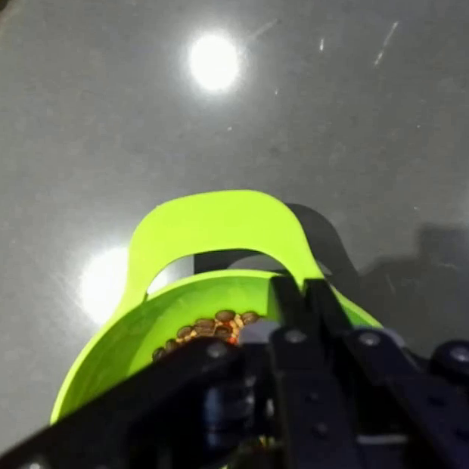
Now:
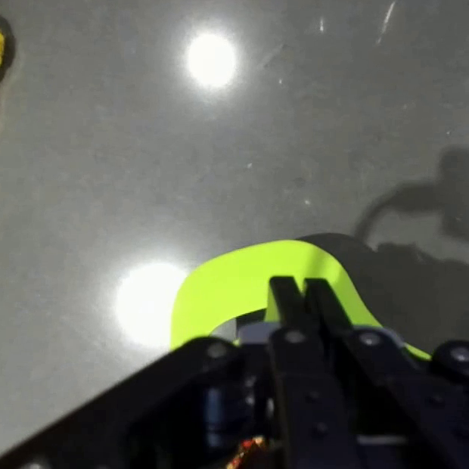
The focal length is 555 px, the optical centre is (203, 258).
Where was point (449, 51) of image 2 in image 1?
[431, 51]
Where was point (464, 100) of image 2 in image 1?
[438, 98]
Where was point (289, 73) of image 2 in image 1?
[279, 47]
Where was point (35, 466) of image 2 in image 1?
on the gripper
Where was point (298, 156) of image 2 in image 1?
[276, 127]
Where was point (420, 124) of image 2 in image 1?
[393, 114]
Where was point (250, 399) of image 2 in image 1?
on the gripper
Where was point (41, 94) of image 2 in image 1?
[38, 30]
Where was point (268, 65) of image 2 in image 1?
[260, 36]
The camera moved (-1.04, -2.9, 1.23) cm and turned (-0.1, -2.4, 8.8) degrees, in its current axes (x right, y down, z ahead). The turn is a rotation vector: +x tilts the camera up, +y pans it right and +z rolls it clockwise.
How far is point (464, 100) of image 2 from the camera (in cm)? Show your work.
In image 1: (438, 98)
Lens distortion: small
With the camera's turn undone = (438, 98) rotated by (0.1, 2.4, -8.8) degrees = (438, 58)
Parallax in y = 58 - 100 = -42 px
Pixels from centre = 58 - 258 = -200 px
Depth = (focal length * move down - pixels from centre * move ahead) / parallax = (555 * (-2.9) - (-200) * 1.23) / (-42) = (-1609.5 - (-246)) / (-42) = -1363.5 / (-42) = 32.5 cm
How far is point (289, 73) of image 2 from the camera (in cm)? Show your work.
In image 1: (279, 47)
Lens distortion: small
With the camera's turn undone = (279, 47) rotated by (0.1, 2.4, -8.8) degrees = (269, 34)
Parallax in y = 34 - 73 = -39 px
Pixels from centre = 34 - 258 = -224 px
Depth = (focal length * move down - pixels from centre * move ahead) / parallax = (555 * (-2.9) - (-224) * 1.23) / (-39) = (-1609.5 - (-275.52)) / (-39) = -1333.98 / (-39) = 34.2 cm
